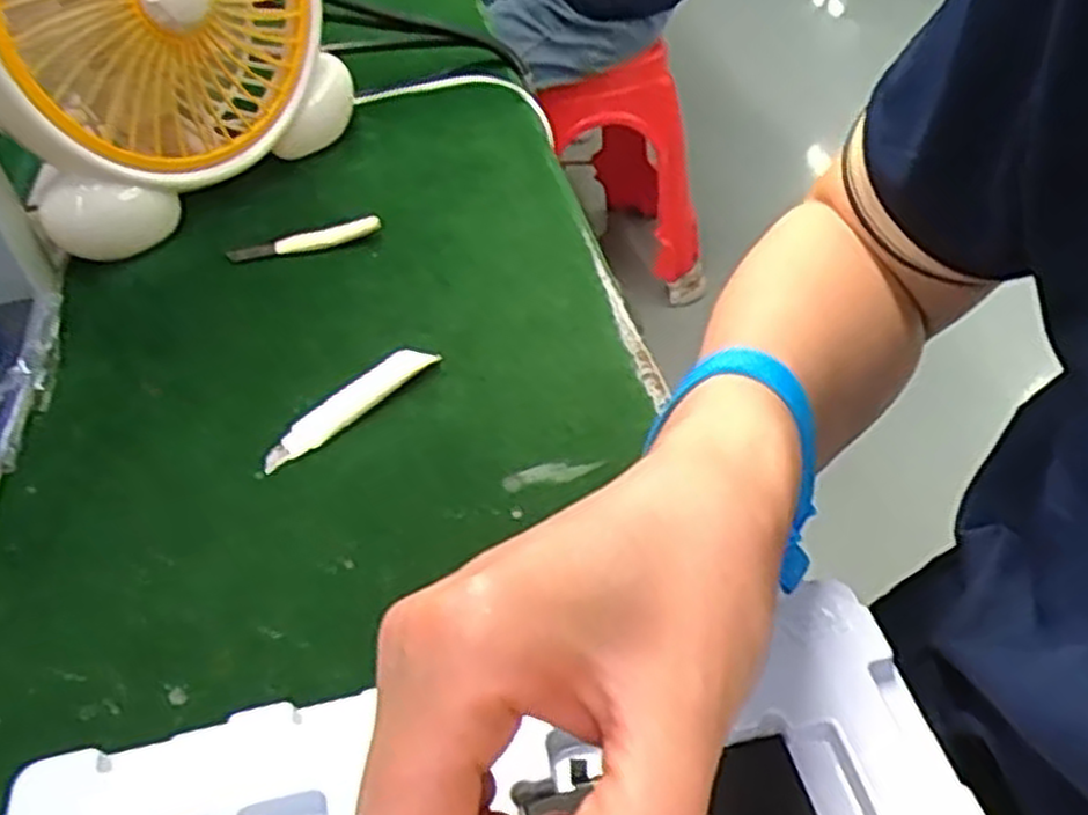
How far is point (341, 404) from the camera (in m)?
0.417
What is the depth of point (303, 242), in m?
0.525
